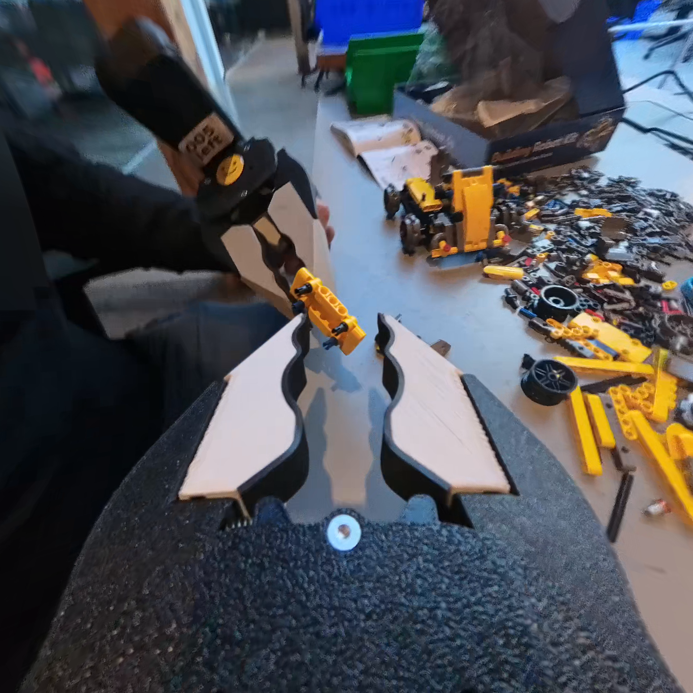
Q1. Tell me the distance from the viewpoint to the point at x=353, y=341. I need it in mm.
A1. 172

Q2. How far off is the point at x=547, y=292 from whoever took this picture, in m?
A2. 0.273

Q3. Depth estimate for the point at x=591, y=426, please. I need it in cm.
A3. 20.9

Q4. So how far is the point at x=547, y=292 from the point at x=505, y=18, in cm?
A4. 48.1

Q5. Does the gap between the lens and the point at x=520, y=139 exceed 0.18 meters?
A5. Yes

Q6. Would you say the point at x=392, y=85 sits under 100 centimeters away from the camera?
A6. Yes

